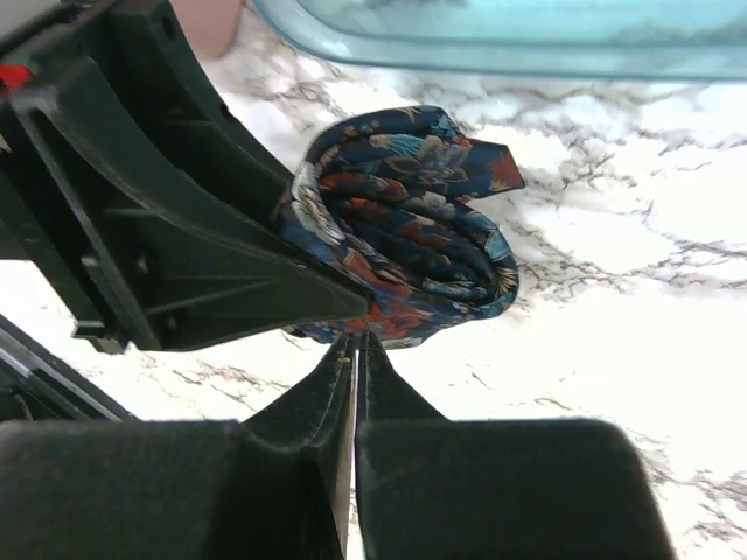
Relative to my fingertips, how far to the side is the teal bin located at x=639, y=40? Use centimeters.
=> Right 13.0 cm.
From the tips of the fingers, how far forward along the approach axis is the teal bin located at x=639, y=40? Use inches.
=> About 5.6 in.
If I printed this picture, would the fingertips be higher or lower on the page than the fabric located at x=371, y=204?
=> Lower.
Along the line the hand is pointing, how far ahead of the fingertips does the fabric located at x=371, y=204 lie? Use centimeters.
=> About 4.4 cm.
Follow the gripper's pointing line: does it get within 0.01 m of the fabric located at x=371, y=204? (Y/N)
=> N.
